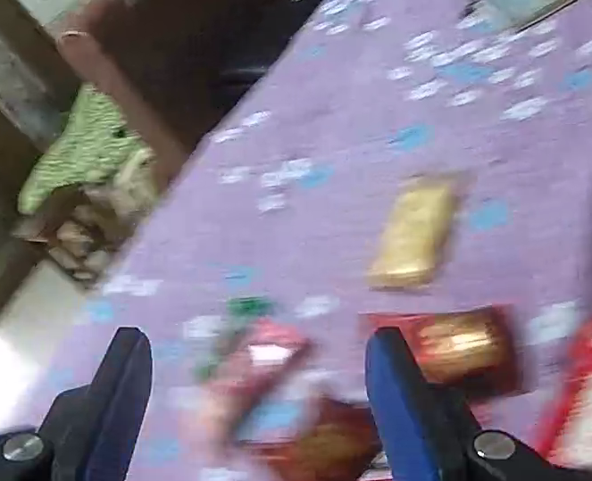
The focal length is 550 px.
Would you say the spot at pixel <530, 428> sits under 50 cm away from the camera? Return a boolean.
true
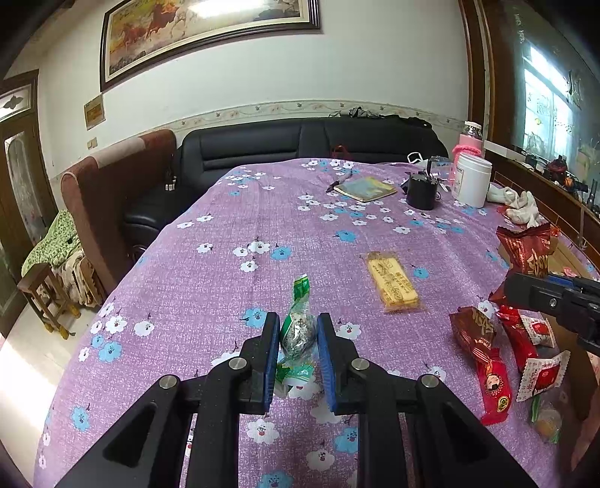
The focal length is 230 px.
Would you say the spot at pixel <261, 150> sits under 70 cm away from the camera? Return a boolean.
false
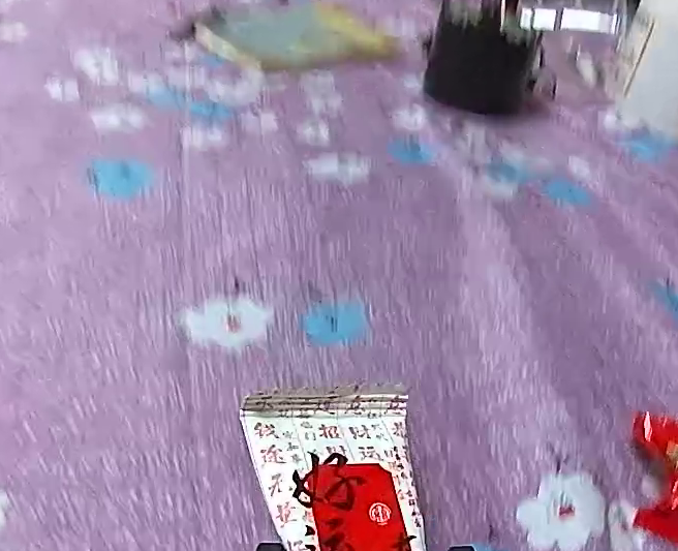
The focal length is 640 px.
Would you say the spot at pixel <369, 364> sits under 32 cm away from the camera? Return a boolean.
true
